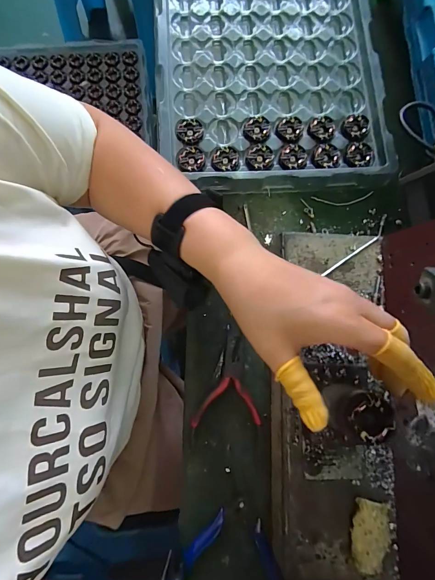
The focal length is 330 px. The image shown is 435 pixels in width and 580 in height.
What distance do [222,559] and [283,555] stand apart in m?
0.073

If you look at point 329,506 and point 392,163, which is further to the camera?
point 392,163

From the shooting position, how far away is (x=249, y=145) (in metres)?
0.373

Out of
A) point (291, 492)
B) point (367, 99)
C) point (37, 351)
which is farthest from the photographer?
point (367, 99)

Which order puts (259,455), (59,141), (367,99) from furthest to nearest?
(367,99)
(259,455)
(59,141)

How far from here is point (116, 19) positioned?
4.745ft

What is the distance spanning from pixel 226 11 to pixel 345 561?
0.596 m

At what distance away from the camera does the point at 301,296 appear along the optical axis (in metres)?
0.221

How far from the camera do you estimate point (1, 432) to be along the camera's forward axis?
20.3cm

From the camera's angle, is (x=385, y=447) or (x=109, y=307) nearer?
(x=109, y=307)

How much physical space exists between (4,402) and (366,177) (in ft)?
1.326

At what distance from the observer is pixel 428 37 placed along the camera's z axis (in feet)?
1.113

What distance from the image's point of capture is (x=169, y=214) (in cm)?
26.0

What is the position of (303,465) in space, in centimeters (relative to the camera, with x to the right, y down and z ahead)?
(6.9, 14.4, 29.2)

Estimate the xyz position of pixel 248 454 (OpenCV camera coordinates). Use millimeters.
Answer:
(28, 161, 344)

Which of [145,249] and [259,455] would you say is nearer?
[259,455]

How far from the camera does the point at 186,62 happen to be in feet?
1.246

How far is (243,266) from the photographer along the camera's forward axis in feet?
0.760

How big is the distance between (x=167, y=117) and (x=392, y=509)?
0.434 meters

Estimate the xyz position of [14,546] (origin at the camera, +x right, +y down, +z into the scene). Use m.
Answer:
(-0.126, 0.157, 0.207)

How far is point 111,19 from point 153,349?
5.756 ft

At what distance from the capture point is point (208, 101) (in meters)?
0.377

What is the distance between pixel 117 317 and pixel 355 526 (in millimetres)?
261
